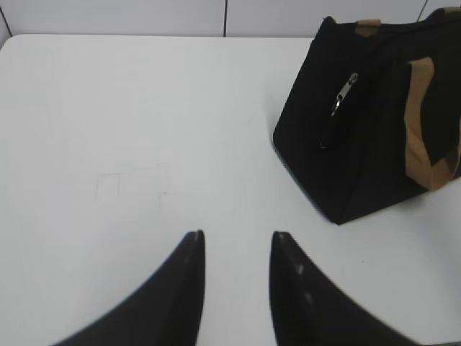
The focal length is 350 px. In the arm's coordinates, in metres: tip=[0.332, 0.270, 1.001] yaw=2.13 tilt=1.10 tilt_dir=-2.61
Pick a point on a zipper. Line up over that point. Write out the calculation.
Zipper: at (344, 94)
Going straight down, the gripper lands: below the picture
Error right in the picture ≈ 0.110 m
Error up in the picture ≈ 0.226 m
Picture right, in the arm's axes = (cos(yaw), sin(yaw)) = (cos(2.13), sin(2.13)) = (-0.531, 0.848)
Picture up, in the arm's axes = (-sin(yaw), cos(yaw)) = (-0.848, -0.531)
Move = error right × picture right + error up × picture up = 0.110 × (-0.531, 0.848) + 0.226 × (-0.848, -0.531) = (-0.250, -0.027) m
Target = tip + move = (0.332, 0.270) + (-0.250, -0.027) = (0.082, 0.243) m
Distance to move = √((-0.250)² + (-0.027)²) = 0.251 m
Lined up already (within 0.02 m)? 0.251 ≥ 0.02, so no
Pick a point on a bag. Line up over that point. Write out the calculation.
Bag: at (361, 151)
Going straight down, the gripper lands: below the picture
Error right in the picture ≈ 0.133 m
Error up in the picture ≈ 0.193 m
Picture right, in the arm's axes = (cos(yaw), sin(yaw)) = (cos(2.13), sin(2.13)) = (-0.531, 0.848)
Picture up, in the arm's axes = (-sin(yaw), cos(yaw)) = (-0.848, -0.531)
Move = error right × picture right + error up × picture up = 0.133 × (-0.531, 0.848) + 0.193 × (-0.848, -0.531) = (-0.234, 0.010) m
Target = tip + move = (0.332, 0.270) + (-0.234, 0.010) = (0.098, 0.280) m
Distance to move = √((-0.234)² + 0.010²) = 0.234 m
Lined up already (within 0.02 m)? 0.234 ≥ 0.02, so no
